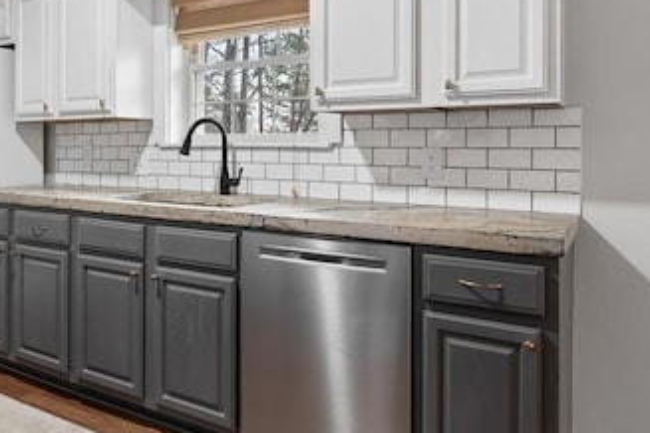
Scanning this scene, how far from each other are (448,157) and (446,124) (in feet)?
0.45

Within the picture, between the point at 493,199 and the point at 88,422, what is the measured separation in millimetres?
1954

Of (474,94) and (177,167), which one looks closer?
(474,94)

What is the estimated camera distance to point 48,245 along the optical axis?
2937 millimetres

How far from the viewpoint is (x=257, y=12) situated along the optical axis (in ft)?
9.89

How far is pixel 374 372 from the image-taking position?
214 cm

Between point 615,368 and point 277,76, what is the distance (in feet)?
6.18

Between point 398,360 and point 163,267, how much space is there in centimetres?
104

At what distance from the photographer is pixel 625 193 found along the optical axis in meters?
2.38

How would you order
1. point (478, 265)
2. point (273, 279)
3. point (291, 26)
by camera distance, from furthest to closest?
point (291, 26) → point (273, 279) → point (478, 265)

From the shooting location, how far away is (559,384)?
1931 millimetres

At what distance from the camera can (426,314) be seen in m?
2.04

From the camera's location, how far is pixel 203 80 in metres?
3.38

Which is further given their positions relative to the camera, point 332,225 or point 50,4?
point 50,4

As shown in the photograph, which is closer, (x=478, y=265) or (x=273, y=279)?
(x=478, y=265)

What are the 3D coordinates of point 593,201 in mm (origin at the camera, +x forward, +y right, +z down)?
(2426, 956, -68)

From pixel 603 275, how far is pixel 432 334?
0.80m

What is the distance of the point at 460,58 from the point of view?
226 cm

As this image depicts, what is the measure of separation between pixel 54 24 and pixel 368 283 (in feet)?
7.91

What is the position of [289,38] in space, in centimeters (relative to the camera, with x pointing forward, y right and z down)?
(308, -18, -90)

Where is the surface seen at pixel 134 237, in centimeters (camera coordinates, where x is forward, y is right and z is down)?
(264, -82, 9)

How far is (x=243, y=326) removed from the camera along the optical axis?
2394 millimetres

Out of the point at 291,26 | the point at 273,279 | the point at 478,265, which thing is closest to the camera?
the point at 478,265
